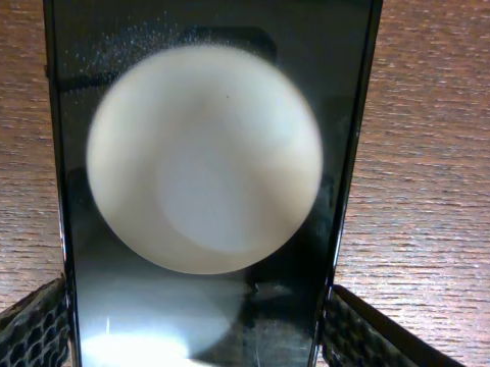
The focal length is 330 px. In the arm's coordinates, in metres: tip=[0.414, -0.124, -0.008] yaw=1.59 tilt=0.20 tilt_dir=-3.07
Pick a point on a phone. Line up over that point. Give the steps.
Phone: pixel (155, 315)
Where the gripper would land: (199, 301)
Offset right in the picture: about -0.012 m
Offset up in the picture: about -0.002 m
Picture right, in the arm's axes = (cos(yaw), sin(yaw)) = (cos(1.59), sin(1.59)) = (-0.019, 1.000)
Picture up, in the arm's axes = (-sin(yaw), cos(yaw)) = (-1.000, -0.019)
Move = offset right * picture right + offset up * picture up = -0.012 * (-0.019, 1.000) + (-0.002) * (-1.000, -0.019) = (0.002, -0.012) m
New position = tip + move = (0.414, -0.124) + (0.002, -0.012) = (0.416, -0.136) m
Distance to move = sqrt(0.002^2 + (-0.012)^2) = 0.012 m
Lined up before moving (within 0.02 m)? 0.012 < 0.02, so yes
